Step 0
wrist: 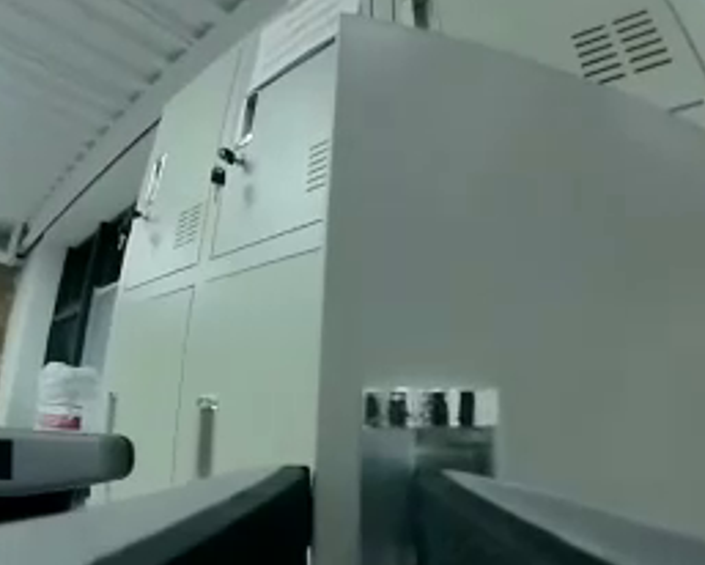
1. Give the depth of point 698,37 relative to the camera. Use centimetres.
21.7
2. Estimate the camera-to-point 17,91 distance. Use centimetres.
208.4
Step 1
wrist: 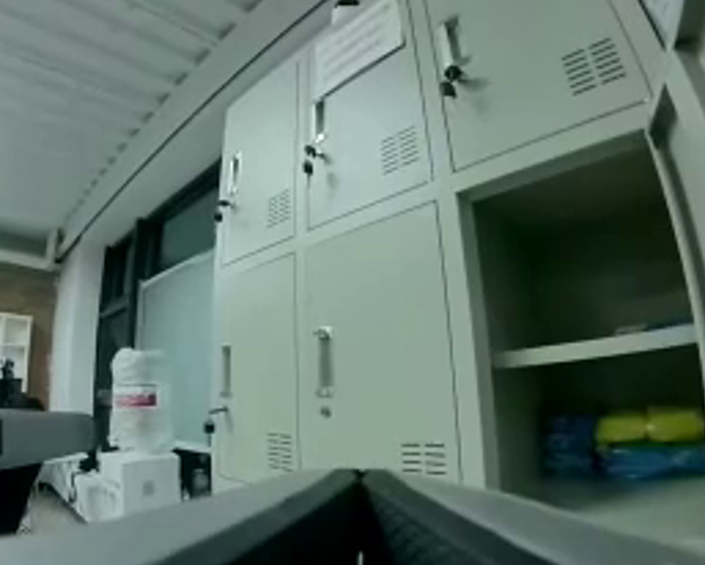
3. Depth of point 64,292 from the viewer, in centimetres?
409.4
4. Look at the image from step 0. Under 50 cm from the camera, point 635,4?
yes
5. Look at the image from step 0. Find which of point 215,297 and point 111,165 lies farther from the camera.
point 111,165
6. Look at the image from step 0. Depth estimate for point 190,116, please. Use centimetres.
73.9
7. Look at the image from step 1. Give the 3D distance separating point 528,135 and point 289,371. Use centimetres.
52.3
